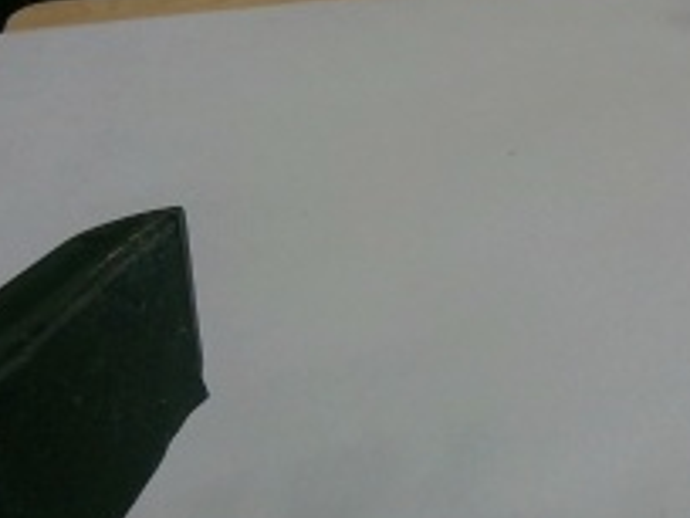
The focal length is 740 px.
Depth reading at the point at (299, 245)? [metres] 0.260m
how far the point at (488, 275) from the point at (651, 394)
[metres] 0.066m
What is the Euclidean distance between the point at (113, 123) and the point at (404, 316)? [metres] 0.174m
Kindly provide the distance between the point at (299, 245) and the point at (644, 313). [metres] 0.118m
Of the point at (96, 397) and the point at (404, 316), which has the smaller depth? the point at (96, 397)
